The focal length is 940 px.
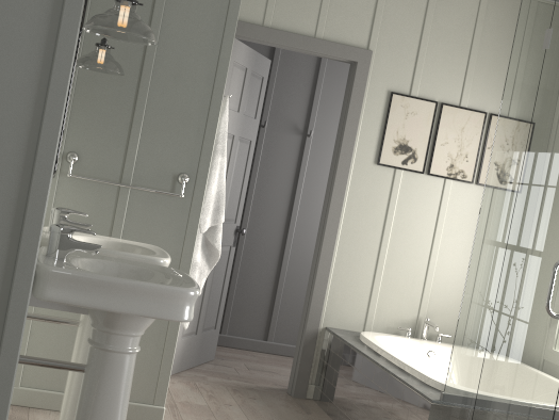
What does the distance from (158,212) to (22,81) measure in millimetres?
1931

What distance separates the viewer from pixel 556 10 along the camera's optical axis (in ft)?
12.9

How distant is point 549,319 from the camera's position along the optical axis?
3.55m

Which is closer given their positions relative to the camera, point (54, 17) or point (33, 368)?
point (54, 17)

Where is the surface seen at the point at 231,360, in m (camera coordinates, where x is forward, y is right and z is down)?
(6.61, -0.34, 1.06)

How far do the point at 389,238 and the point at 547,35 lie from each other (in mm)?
2236

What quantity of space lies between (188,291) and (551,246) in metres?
1.46

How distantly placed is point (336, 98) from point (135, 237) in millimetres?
3006

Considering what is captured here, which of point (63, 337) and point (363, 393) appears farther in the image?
point (363, 393)

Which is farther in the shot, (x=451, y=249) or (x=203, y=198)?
(x=451, y=249)

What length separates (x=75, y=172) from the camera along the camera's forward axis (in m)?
4.47

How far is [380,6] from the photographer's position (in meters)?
5.82

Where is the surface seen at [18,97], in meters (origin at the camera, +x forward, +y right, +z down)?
(2.69, -0.76, -0.33)

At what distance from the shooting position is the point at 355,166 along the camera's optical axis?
587 centimetres

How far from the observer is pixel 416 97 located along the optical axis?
5910mm

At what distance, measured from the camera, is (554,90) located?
3821mm

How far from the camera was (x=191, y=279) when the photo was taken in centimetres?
328

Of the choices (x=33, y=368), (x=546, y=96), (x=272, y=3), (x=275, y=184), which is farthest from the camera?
(x=275, y=184)

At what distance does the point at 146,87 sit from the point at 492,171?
166cm

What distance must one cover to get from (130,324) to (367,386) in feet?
7.26

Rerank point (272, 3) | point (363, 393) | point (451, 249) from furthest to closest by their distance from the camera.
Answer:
point (451, 249), point (272, 3), point (363, 393)

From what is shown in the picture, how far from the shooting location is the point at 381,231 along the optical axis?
594cm

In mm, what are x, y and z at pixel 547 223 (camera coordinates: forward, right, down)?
(3686, 1033, 51)
